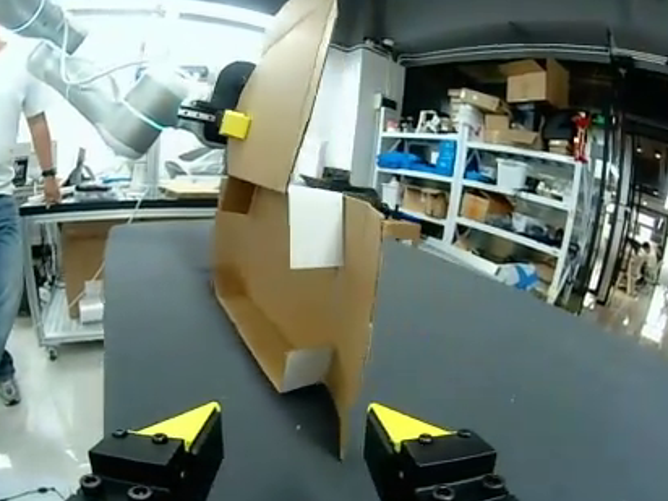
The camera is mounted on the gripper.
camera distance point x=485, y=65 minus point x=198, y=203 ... 1.67 meters.
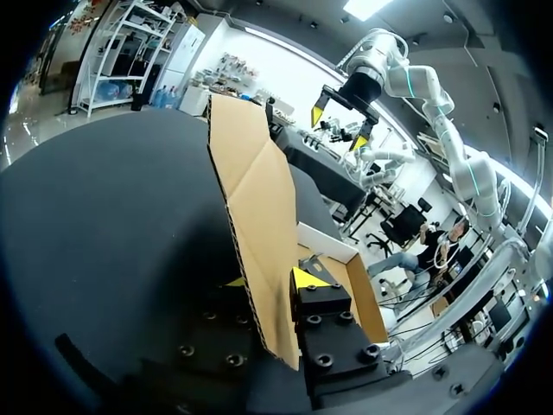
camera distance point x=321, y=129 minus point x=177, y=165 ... 1.69 meters.
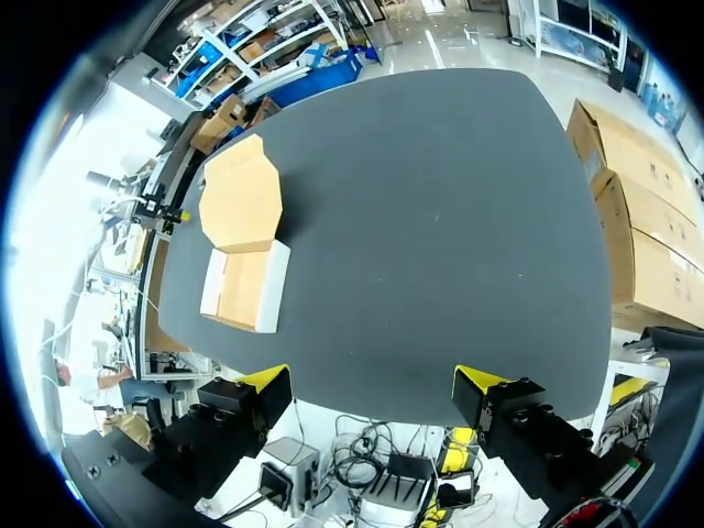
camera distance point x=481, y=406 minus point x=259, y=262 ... -0.32 meters.
